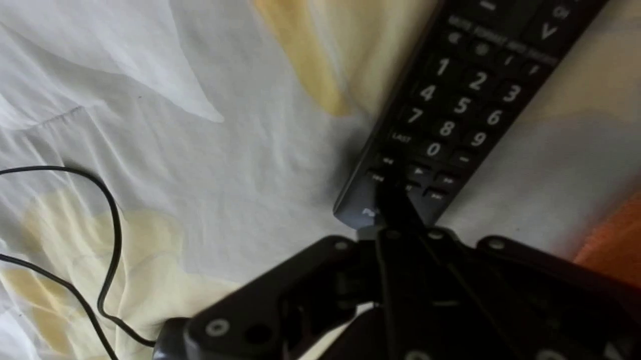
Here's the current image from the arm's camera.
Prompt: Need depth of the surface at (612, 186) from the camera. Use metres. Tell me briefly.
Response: The depth of the surface at (612, 186) is 0.151 m.

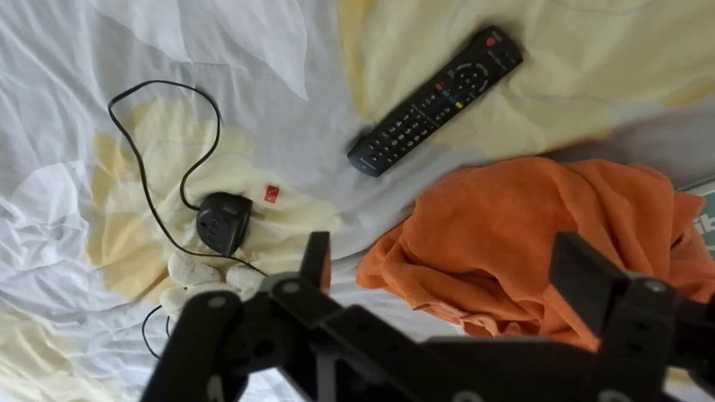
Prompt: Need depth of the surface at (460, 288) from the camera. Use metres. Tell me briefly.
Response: The depth of the surface at (460, 288) is 0.445 m.

